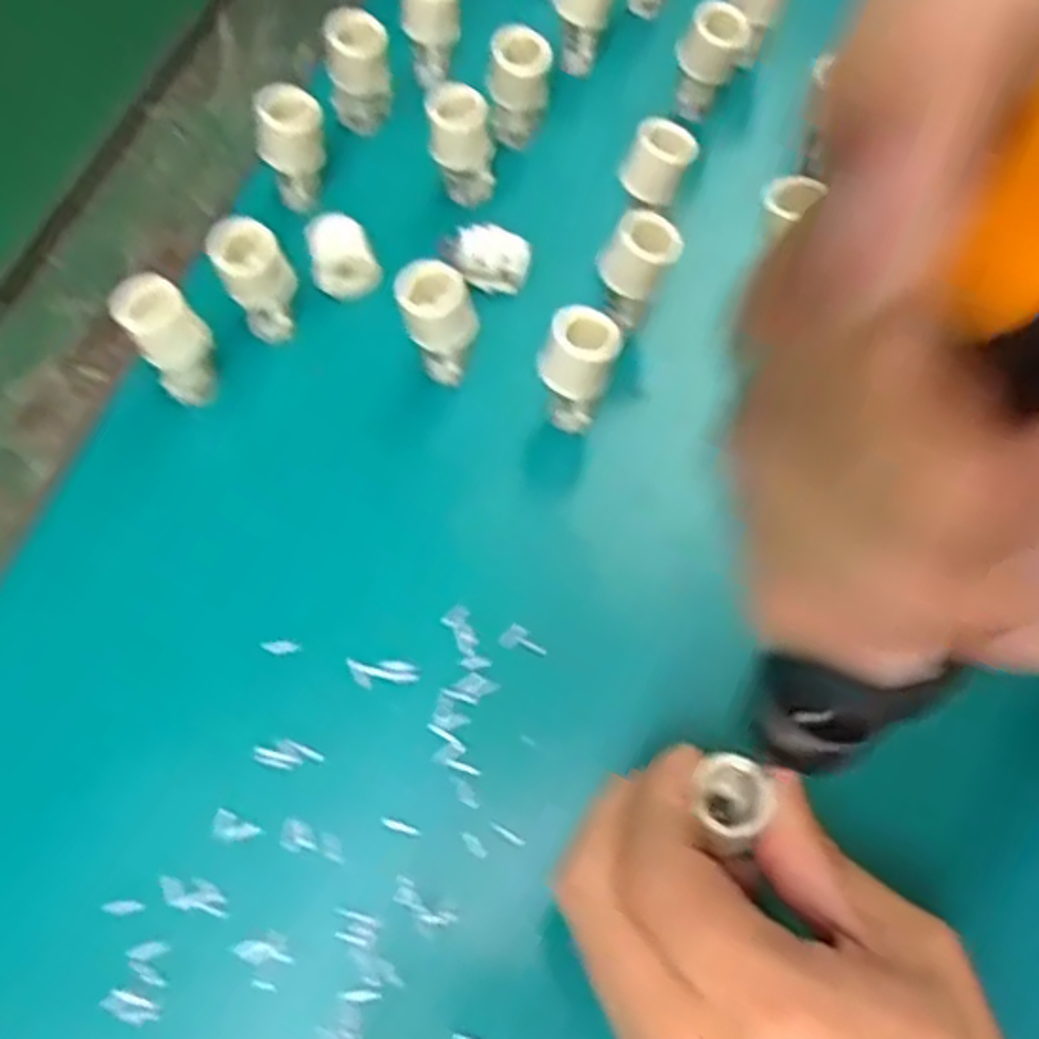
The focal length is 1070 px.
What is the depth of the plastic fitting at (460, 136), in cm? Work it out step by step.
Edges: (452, 81), (471, 207)
True span: about 4.4 cm
Apparent span = sqrt((471 - 452)^2 + (207 - 81)^2) = 127 px
Distance = focal length * true span / apparent span = 1070 * 4.4 / 127 = 37.1 cm
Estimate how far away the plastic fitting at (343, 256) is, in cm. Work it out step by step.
Edges: (342, 213), (342, 301)
True span: about 3.0 cm
Apparent span = 301 - 213 = 88 px
Distance = focal length * true span / apparent span = 1070 * 3.0 / 88 = 36.5 cm
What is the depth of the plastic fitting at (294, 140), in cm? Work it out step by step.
Edges: (288, 83), (297, 213)
True span: about 4.5 cm
Apparent span = sqrt((297 - 288)^2 + (213 - 83)^2) = 130 px
Distance = focal length * true span / apparent span = 1070 * 4.5 / 130 = 37.0 cm
